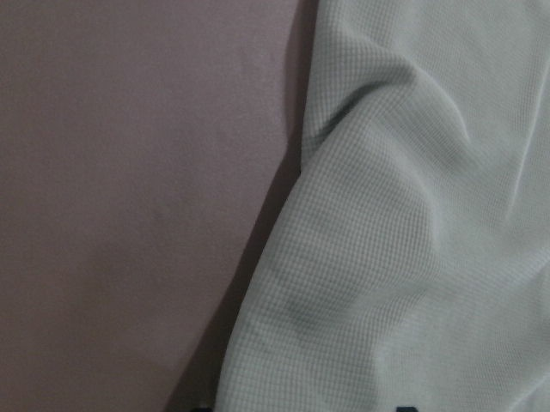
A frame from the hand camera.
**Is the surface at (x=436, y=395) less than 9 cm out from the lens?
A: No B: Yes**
A

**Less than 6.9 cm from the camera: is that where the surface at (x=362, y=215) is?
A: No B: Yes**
A

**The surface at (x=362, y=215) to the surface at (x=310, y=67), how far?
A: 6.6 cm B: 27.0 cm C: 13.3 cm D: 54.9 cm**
A

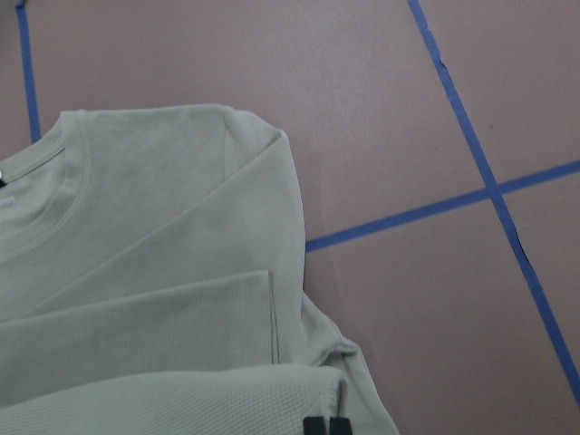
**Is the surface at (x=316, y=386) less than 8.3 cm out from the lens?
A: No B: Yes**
A

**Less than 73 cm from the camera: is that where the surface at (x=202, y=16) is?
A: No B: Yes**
B

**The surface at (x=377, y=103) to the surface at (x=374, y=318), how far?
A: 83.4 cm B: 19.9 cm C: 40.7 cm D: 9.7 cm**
B

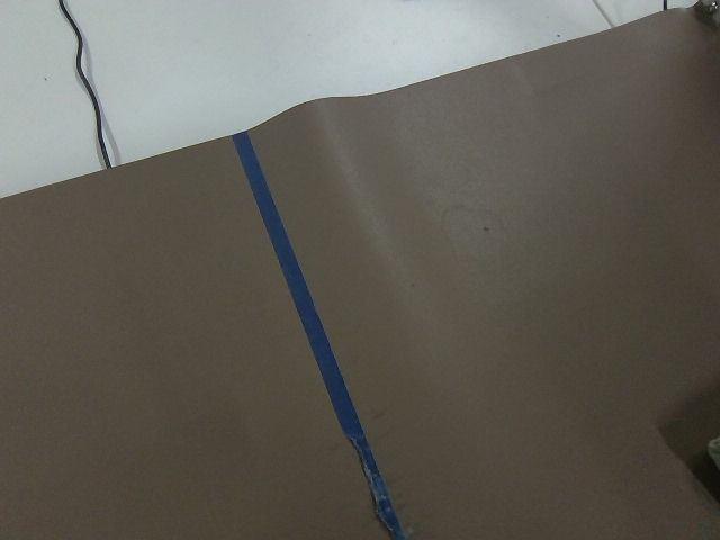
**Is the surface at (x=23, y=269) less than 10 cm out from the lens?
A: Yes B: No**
B

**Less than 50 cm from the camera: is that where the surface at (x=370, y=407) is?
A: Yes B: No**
A

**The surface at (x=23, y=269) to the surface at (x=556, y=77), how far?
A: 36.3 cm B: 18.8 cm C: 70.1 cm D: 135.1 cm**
A

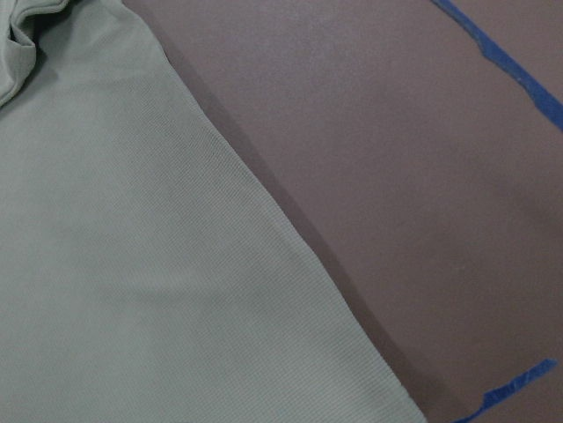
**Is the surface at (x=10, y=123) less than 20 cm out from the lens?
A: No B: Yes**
A

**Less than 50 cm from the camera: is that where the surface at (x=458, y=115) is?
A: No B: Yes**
B

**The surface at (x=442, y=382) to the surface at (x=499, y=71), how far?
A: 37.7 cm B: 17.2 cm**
B

